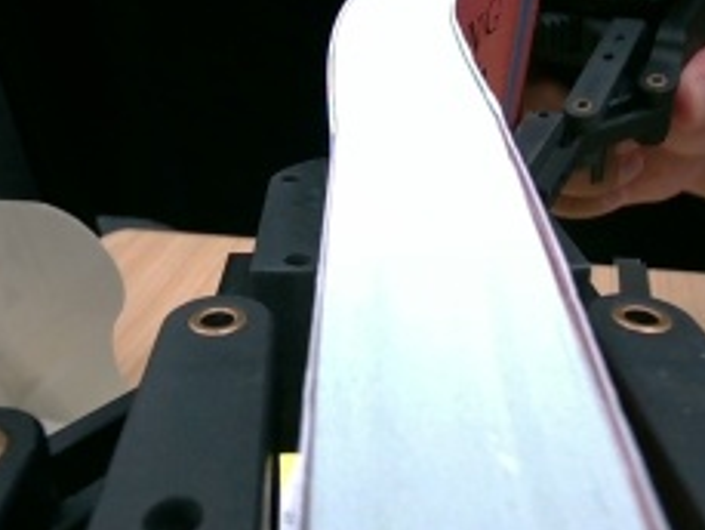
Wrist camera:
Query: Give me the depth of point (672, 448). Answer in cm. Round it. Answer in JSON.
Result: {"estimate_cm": 6}
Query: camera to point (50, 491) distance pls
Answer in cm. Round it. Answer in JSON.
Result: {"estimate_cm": 7}
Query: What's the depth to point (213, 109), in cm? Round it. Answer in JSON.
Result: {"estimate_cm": 130}
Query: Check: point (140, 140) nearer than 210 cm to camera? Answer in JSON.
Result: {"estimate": true}
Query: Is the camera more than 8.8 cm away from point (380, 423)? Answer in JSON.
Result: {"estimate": false}
